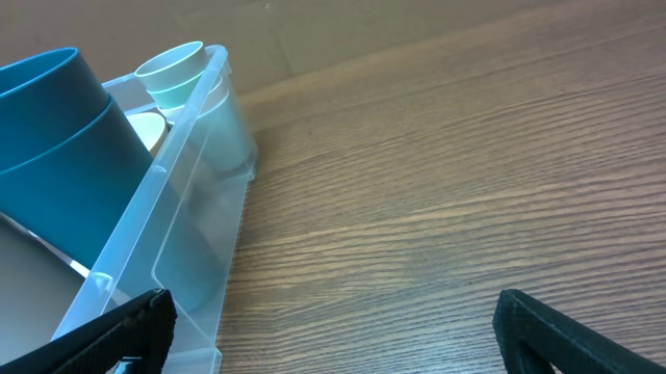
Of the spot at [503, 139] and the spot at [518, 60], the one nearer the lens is the spot at [503, 139].
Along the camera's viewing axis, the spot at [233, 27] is fifty-four centimetres out.
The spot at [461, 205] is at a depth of twenty-nine centimetres.
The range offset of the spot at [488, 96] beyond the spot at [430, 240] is twelve centimetres.
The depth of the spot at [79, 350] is six centimetres.
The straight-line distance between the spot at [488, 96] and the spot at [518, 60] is nine centimetres.
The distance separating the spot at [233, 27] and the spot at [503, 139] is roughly forty-four centimetres.
